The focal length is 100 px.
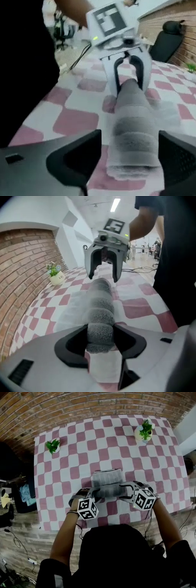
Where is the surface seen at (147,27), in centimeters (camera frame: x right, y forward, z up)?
(118.7, 187.3, 184.0)

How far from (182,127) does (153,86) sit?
7.17 inches

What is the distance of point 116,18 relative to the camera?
14.1 cm

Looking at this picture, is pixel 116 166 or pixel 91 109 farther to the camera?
pixel 91 109

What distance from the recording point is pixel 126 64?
46.3cm

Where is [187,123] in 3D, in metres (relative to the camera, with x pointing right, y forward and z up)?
(0.225, 0.181, -0.078)

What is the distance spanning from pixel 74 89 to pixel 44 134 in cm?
14.4

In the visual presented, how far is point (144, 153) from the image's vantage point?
0.091 m

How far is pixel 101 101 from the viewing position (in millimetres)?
254

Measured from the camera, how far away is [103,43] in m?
0.184

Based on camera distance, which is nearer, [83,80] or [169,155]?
[169,155]

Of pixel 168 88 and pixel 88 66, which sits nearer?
pixel 168 88

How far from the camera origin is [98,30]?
156 millimetres

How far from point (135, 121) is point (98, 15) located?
0.626ft

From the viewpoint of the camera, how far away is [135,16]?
305.4cm

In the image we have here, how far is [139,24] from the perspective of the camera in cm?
309.4

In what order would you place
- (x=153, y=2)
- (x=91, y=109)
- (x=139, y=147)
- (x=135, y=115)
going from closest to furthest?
1. (x=139, y=147)
2. (x=135, y=115)
3. (x=91, y=109)
4. (x=153, y=2)

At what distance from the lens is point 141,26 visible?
2.718m

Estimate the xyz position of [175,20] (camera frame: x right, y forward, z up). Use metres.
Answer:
(0.893, 0.703, 0.969)

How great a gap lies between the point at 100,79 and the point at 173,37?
950 mm

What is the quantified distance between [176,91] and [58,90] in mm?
407

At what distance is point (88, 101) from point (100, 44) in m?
0.137

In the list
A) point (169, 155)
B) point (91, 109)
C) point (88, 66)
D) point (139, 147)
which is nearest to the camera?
point (169, 155)
